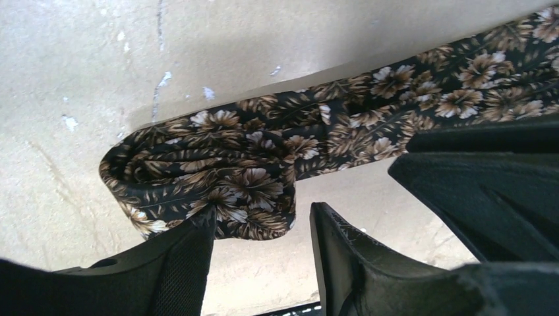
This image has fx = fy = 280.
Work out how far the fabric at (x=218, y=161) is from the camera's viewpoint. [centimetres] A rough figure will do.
Maybe 14 centimetres.
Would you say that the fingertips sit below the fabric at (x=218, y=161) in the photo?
Yes.
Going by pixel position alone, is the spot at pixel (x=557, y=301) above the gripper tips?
No.
